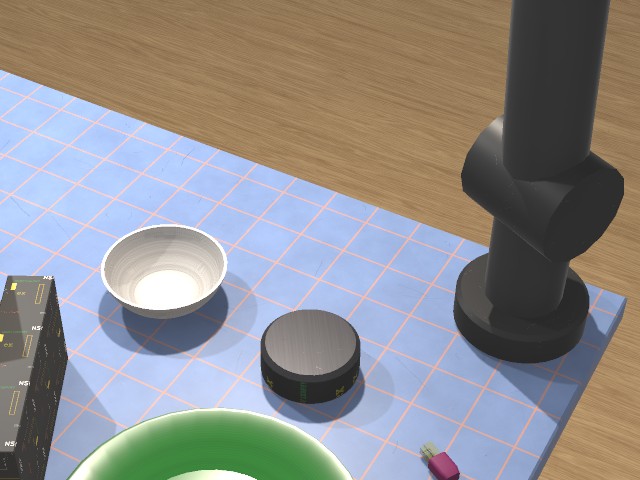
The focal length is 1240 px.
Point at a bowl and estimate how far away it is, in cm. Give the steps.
Pixel: (164, 270)
Edge pixels: (101, 271), (225, 271)
Size in the image = 225 − 101 = 124 px
True size ≈ 11.1 cm
Depth = focal length × true size / size in the image = 1240 × 11.1 / 124 = 111.0 cm
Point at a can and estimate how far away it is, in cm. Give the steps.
Pixel: (310, 356)
Edge pixels: (261, 356), (359, 356)
Size in the image = 359 − 261 = 98 px
True size ≈ 8.2 cm
Depth = focal length × true size / size in the image = 1240 × 8.2 / 98 = 103.8 cm
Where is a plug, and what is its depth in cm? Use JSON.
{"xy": [439, 463], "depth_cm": 97.7}
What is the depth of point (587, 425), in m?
2.187
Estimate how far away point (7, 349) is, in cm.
94.4
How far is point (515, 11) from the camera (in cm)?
88.6
